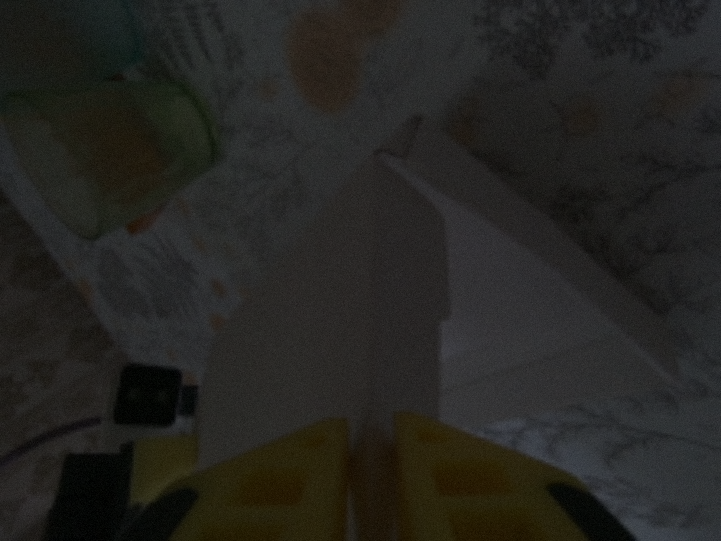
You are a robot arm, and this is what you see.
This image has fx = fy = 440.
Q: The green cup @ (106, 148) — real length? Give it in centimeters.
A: 10.9
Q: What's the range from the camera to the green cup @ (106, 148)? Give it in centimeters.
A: 22.2
